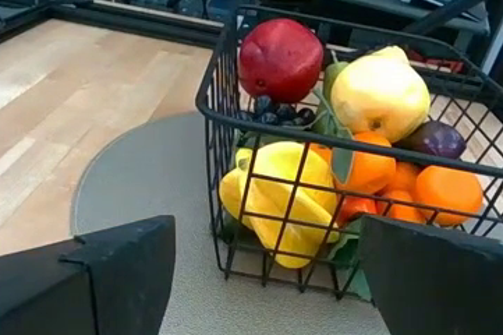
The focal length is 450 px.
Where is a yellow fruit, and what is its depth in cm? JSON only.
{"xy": [381, 92], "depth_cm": 35.1}
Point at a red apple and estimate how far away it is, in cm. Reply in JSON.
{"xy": [282, 50], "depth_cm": 43.8}
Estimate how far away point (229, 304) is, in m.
0.30
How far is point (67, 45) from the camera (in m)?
0.75
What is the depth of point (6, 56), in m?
0.66
